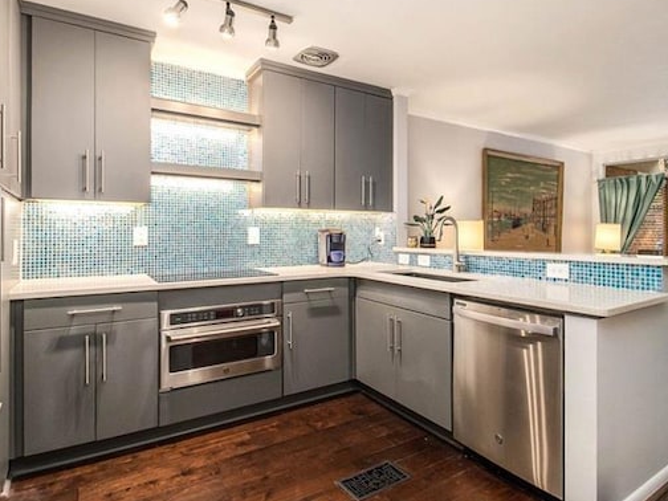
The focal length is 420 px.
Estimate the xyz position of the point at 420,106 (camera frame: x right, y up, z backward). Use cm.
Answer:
(87, 144, -416)

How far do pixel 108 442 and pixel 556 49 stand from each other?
370 cm

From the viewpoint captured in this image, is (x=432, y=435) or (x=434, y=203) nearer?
(x=432, y=435)

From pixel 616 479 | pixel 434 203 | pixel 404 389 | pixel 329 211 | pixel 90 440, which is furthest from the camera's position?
pixel 434 203

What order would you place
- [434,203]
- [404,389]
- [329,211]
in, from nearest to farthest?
[404,389], [329,211], [434,203]

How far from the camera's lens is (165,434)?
243 centimetres

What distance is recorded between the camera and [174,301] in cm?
241

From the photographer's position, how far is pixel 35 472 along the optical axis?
6.79 ft

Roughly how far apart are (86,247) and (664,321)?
3.20m

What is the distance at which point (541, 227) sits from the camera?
549 cm

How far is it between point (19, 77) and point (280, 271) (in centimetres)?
189

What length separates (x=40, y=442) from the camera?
2047 mm

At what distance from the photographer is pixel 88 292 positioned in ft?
7.03

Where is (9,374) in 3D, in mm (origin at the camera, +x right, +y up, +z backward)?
(-1511, -576, -1938)

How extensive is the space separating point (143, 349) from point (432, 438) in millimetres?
1723

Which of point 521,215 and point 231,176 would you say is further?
point 521,215

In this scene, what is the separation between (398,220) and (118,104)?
235cm

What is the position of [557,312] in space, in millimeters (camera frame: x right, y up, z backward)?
(944, -259, -1780)

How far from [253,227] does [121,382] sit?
146 cm

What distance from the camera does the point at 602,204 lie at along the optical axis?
618 centimetres

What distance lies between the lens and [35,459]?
2.09 meters

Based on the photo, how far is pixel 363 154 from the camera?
3.50 m

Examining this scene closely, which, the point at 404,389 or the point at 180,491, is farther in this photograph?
the point at 404,389
